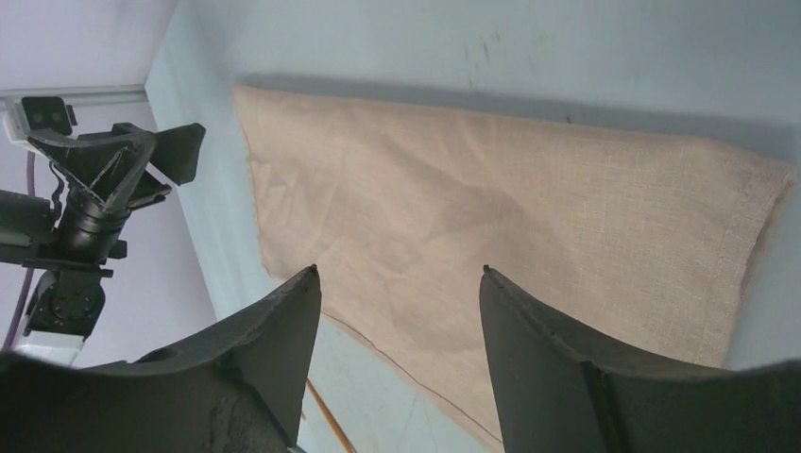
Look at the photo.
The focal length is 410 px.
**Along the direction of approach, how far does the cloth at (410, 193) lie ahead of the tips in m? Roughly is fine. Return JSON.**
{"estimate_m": 0.12}

